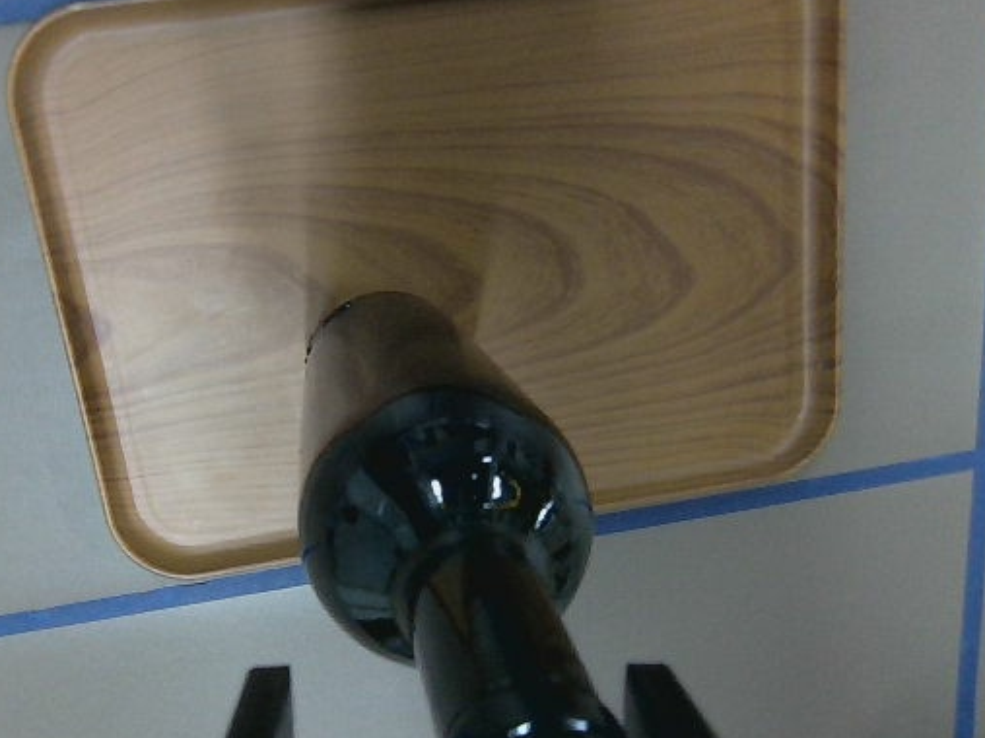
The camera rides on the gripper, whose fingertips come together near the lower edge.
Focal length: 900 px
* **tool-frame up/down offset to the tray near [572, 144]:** Up: 13.2 centimetres
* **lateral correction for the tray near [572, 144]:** Right
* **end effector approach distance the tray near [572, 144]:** 20.4 centimetres
